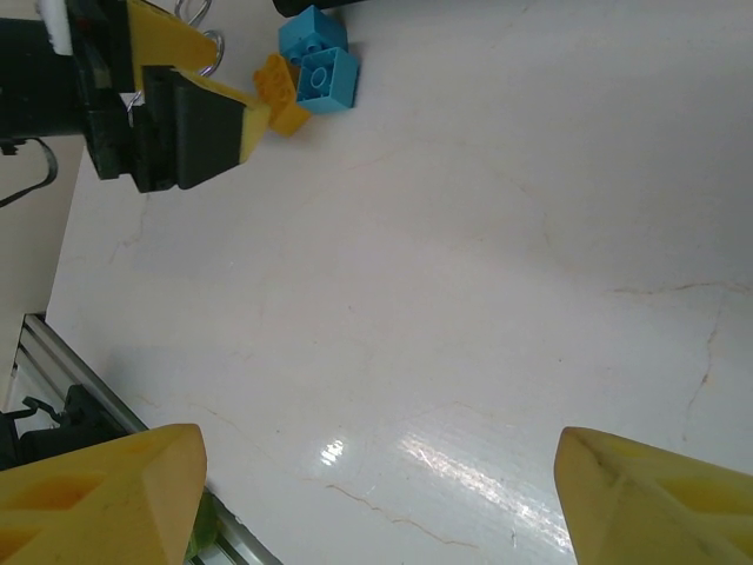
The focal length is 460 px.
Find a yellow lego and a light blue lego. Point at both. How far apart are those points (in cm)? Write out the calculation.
Yellow lego: pixel (275, 81), depth ~ 30.9 cm
Light blue lego: pixel (327, 79), depth ~ 28.1 cm
Difference in the image plane ~ 3.9 cm
Depth difference = 30.9 - 28.1 = 2.8 cm
Distance = sqrt(difference in the image plane**2 + depth difference**2) = sqrt(3.9**2 + 2.8**2) = 4.8 cm
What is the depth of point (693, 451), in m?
0.167
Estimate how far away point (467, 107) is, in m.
0.241
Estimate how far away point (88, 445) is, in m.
0.406
